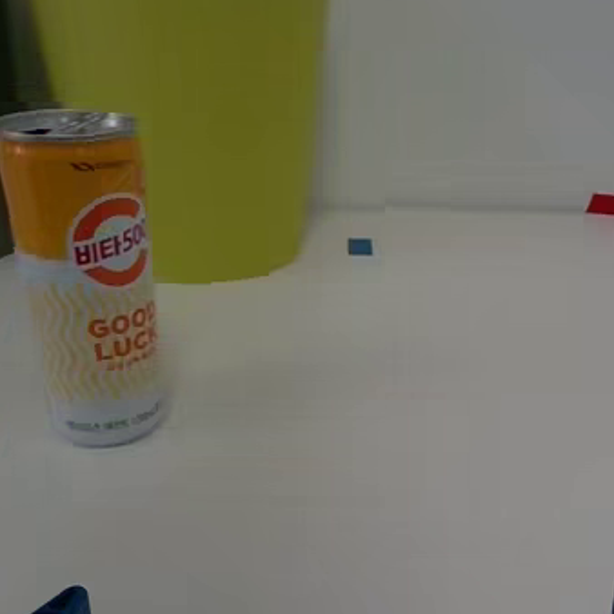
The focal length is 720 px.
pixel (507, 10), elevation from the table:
16.6 cm
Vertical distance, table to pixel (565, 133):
7.3 cm
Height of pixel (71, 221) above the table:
10.1 cm
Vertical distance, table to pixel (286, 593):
0.0 cm
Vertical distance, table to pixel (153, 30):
15.3 cm
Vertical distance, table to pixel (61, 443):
0.0 cm
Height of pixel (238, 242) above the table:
2.6 cm
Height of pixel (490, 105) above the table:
9.2 cm
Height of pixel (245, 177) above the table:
6.9 cm
